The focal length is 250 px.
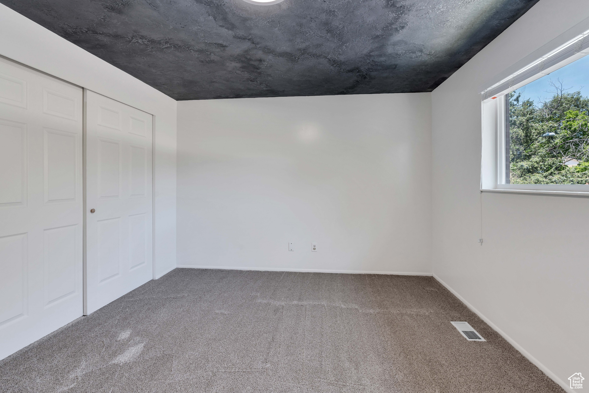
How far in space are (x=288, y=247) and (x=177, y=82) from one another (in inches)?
99.7

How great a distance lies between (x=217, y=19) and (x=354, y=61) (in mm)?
1327

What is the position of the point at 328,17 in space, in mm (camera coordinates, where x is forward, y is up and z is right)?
(1864, 1324, 255)

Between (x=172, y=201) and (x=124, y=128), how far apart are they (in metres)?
1.20

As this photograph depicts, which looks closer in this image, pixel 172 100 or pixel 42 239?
pixel 42 239

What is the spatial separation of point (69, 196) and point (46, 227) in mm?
310

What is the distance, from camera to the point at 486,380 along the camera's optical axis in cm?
154

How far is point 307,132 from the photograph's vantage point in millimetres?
3494

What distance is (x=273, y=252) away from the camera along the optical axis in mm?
3590

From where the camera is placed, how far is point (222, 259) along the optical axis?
12.0 ft

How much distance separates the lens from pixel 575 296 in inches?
55.6

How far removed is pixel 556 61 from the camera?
1.56 meters

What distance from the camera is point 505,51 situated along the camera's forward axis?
1.95 metres

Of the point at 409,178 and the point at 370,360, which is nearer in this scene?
the point at 370,360

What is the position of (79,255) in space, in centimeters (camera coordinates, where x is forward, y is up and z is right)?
(225, -53, -192)

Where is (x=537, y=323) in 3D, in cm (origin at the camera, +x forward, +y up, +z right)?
(166, -84, 161)

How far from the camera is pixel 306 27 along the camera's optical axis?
198 centimetres

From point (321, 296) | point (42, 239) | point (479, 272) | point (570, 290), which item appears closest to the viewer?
point (570, 290)

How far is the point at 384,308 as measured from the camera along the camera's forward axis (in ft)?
8.09

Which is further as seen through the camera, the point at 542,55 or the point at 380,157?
the point at 380,157

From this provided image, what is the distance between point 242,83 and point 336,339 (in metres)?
2.90

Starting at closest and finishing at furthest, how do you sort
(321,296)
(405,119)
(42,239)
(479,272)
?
(42,239), (479,272), (321,296), (405,119)

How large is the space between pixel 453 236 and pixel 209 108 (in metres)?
3.54
